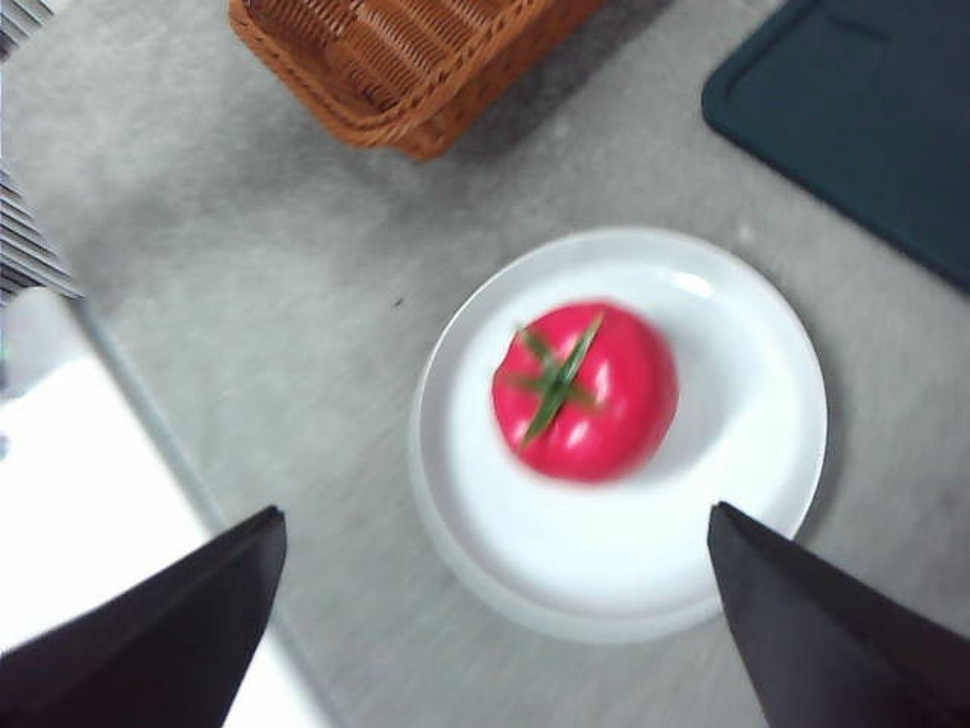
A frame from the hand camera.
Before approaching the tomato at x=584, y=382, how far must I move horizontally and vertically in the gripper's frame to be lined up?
Right by 3.5 cm, down by 3.6 cm.

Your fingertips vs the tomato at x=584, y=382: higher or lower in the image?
Lower.

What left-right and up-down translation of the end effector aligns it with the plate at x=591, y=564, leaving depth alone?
Right by 4.2 cm, down by 12.3 cm.

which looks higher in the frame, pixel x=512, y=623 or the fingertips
The fingertips.

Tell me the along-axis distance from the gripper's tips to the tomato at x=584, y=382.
Around 15.1 cm.

